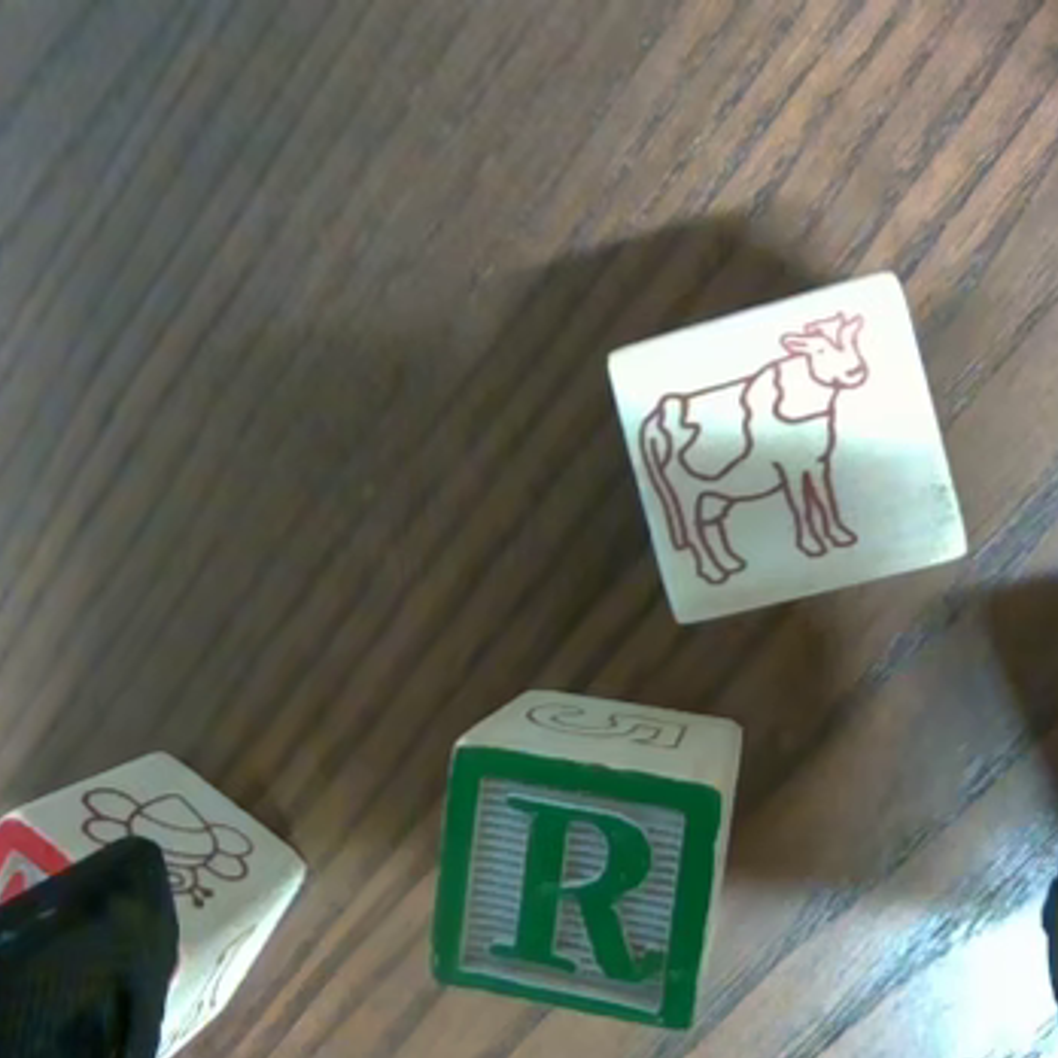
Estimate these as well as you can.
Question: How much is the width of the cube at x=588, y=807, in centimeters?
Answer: 3.0 cm

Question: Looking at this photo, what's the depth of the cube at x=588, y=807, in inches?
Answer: 4.1 in

